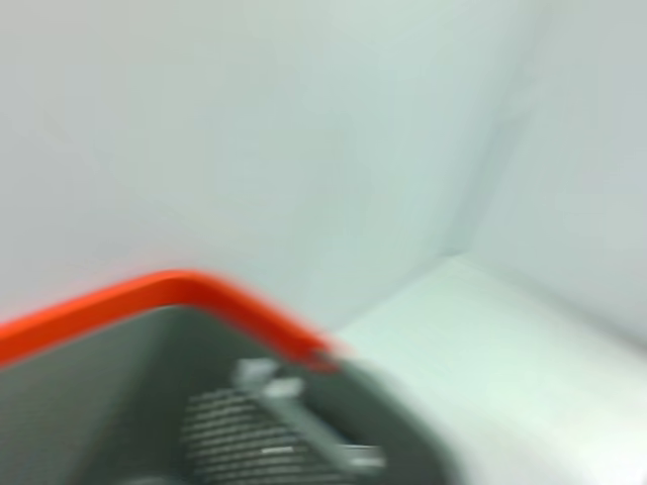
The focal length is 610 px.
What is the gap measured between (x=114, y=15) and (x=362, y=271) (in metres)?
0.40

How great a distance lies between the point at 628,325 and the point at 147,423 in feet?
1.96

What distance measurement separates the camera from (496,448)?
0.57 metres

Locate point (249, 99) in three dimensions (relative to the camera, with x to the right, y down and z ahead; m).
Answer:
(-0.042, -0.092, 0.387)

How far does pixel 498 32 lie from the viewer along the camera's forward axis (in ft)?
1.94

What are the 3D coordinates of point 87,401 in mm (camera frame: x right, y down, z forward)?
(-145, 99, 394)

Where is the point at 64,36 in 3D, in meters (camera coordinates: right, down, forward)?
(-0.114, -0.094, 0.280)

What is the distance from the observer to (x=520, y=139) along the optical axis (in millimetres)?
802

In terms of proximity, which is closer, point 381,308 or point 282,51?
point 282,51

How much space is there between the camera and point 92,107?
0.31 metres

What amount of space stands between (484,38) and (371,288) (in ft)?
0.91

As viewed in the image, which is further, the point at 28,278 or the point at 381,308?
the point at 381,308

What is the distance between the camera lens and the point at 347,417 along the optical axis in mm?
393

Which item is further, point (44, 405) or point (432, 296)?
point (432, 296)

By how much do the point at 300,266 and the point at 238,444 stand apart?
6.31 inches

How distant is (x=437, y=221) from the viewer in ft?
2.38

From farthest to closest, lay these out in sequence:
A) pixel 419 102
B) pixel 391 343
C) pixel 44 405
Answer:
1. pixel 391 343
2. pixel 419 102
3. pixel 44 405

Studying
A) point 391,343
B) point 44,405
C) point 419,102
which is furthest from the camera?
point 391,343

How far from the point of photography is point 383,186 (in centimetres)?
58.0

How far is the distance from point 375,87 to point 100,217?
24.1 cm

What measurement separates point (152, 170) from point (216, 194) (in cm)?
6.0

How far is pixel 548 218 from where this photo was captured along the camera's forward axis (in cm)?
81.9

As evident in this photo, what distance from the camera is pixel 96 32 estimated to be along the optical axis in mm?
290
